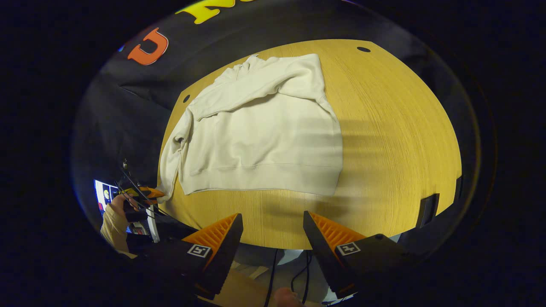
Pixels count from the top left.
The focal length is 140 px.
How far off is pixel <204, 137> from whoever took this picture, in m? 0.364 meters
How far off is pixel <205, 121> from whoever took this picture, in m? 0.389 meters
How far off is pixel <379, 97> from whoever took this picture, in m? 0.213 meters
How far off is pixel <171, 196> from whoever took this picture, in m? 0.386 meters
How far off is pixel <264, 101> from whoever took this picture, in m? 0.316 meters
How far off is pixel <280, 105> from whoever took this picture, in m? 0.296 meters
